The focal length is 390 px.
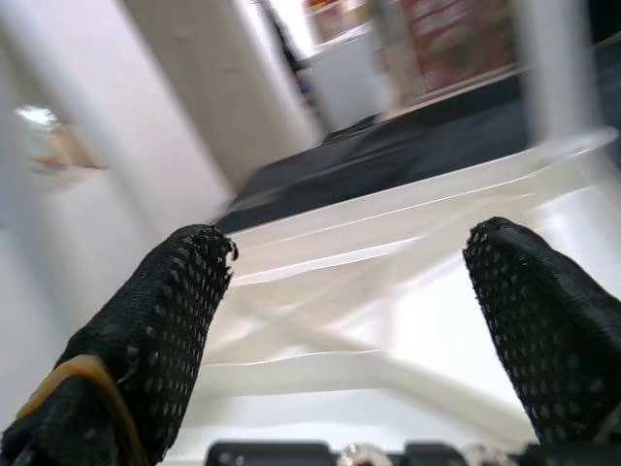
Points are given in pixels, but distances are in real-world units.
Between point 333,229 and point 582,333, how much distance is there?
1.008 feet

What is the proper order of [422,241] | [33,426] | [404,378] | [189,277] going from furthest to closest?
1. [422,241]
2. [404,378]
3. [189,277]
4. [33,426]

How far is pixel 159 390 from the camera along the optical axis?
6.4cm

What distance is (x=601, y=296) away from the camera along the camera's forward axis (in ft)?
0.210

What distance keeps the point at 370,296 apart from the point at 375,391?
0.276ft

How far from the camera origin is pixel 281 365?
0.244m

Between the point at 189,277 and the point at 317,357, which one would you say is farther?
the point at 317,357

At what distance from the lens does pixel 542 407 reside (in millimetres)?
70

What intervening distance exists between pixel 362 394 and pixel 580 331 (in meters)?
0.181

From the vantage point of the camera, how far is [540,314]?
6.9 centimetres

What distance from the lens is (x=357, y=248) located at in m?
0.341

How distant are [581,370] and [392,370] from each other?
0.173 meters

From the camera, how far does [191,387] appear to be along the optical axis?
7.4cm

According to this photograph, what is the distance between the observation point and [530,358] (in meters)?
0.073

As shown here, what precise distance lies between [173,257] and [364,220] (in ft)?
0.949

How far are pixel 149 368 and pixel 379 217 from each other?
11.86 inches

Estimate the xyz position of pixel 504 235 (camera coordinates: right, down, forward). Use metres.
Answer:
(0.042, 0.001, 0.085)

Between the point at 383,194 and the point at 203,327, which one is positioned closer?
the point at 203,327

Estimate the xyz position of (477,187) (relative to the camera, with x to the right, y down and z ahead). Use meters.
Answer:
(0.139, -0.036, 0.327)

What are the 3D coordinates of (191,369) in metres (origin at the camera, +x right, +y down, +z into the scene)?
(-0.023, 0.026, 0.075)

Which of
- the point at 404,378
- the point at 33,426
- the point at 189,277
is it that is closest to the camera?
the point at 33,426

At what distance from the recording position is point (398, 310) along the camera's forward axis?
271mm

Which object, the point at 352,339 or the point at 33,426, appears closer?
the point at 33,426
